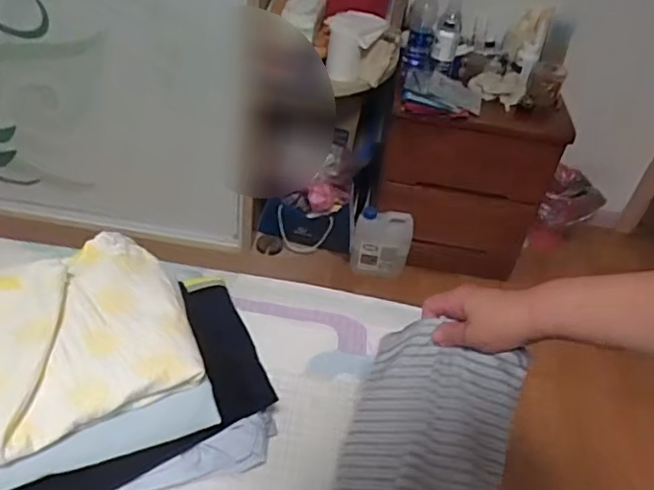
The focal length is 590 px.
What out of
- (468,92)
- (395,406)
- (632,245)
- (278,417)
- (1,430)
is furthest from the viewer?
(632,245)

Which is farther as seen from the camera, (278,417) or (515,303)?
(278,417)

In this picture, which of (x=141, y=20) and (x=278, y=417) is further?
(x=141, y=20)

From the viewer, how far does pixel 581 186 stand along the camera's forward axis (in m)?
1.73

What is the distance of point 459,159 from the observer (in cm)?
150.1

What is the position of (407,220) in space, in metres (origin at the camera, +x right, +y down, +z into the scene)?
(0.218, -0.067, 1.593)

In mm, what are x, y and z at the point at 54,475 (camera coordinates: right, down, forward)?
(-238, 201, 515)

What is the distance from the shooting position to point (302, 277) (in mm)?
1640

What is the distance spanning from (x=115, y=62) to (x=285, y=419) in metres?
1.09

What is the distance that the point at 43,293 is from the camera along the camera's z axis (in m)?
0.58

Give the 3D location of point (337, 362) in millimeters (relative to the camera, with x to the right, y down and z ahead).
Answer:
(13, 153, 755)

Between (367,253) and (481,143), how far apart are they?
16.56 inches

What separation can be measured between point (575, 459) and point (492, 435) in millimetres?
1121

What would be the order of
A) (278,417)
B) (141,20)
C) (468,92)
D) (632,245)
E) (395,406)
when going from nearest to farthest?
(395,406)
(278,417)
(141,20)
(468,92)
(632,245)

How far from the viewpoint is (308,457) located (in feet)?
2.12

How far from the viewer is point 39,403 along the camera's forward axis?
52.3 centimetres

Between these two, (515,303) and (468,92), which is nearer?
(515,303)

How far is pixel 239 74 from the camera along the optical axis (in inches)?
59.12

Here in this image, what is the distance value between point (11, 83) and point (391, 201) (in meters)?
0.95

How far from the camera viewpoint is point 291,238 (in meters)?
1.58

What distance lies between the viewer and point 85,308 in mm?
590

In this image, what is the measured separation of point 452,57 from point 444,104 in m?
0.21

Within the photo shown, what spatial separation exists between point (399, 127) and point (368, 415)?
99.7cm
